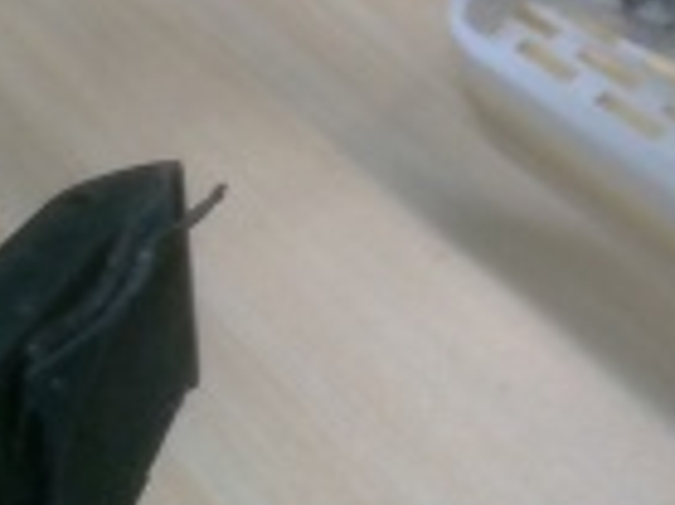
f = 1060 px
Operator: Quick one: the spot at 488,259 or the spot at 36,50, which is farther out from the camera?
Robot: spot at 36,50
Operator: Estimate the camera's range to the spot at 556,473. (Unit: cm) Roughly is fine. Leave out the unit.
Robot: 23
Operator: Based on this photo, what's the distance between the spot at 7,381 and the spot at 468,2 in cm? Roughly is fine. Leave out the unit.
Robot: 24
Operator: Does the camera see the spot at 468,2 from a shorter distance than the spot at 84,70?
Robot: yes
Operator: Tell me how far into the scene the spot at 2,308 sits, measured from the camera. (Unit: cm) Roughly is fine. Leave out the unit.
Robot: 7
Operator: need distance the spot at 488,259 to the spot at 556,473
(Unit: cm) Roughly is fine. Leave out the unit.
Robot: 6
Operator: Give me the depth of the spot at 7,381. (Unit: cm) Roughly is fine. Leave out the unit.
Robot: 7
